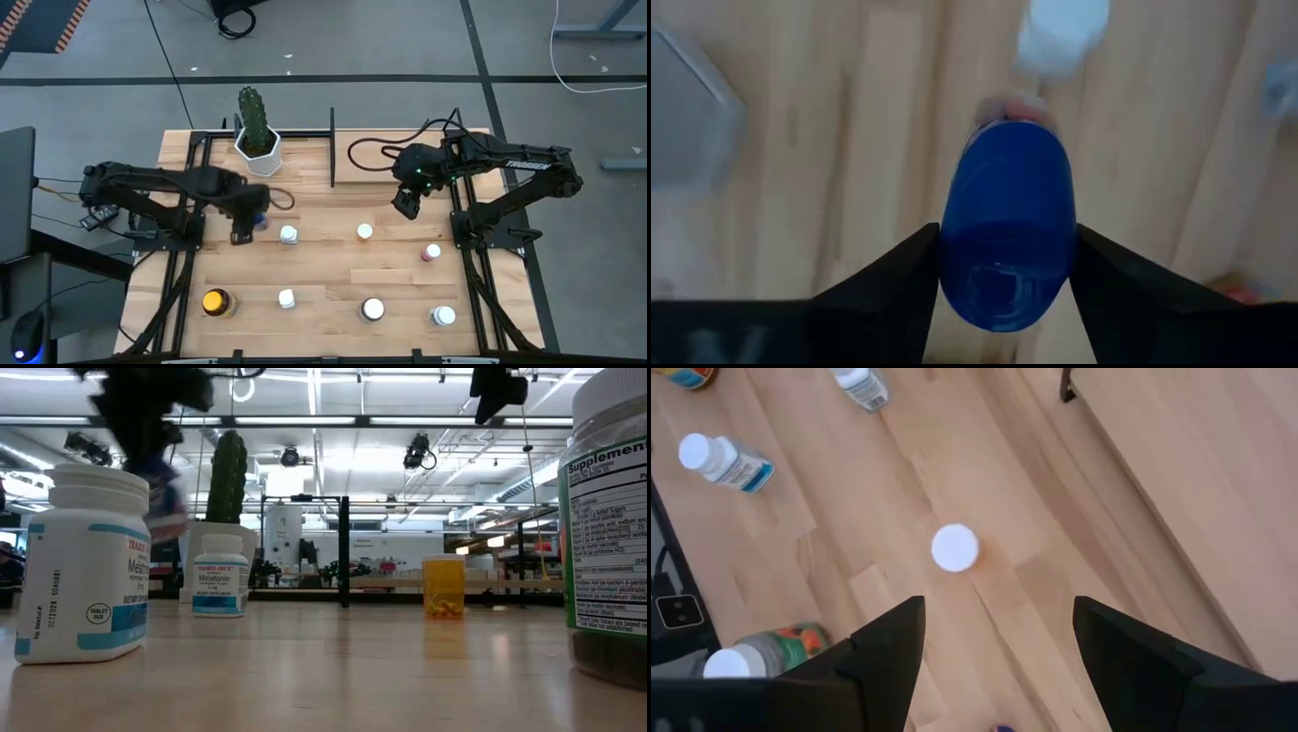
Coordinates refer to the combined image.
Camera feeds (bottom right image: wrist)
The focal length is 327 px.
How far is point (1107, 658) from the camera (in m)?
0.09
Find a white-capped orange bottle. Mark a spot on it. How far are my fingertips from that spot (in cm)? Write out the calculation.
Where the fingertips would meet: pixel (1002, 607), depth: about 10.9 cm
White-capped orange bottle: pixel (953, 549), depth: about 30.3 cm
Forward = object depth - fingertip depth = 30.3 - 10.9 = 19.4 cm
Right of the fingertips: about -2.7 cm
Down from the fingertips: about -2.1 cm
Total distance = sqrt(forward^2 + right^2 + down^2) = sqrt(19.4^2 + (-2.7)^2 + (-2.1)^2) = 19.7 cm
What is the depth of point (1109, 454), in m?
0.35
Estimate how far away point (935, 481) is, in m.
0.38
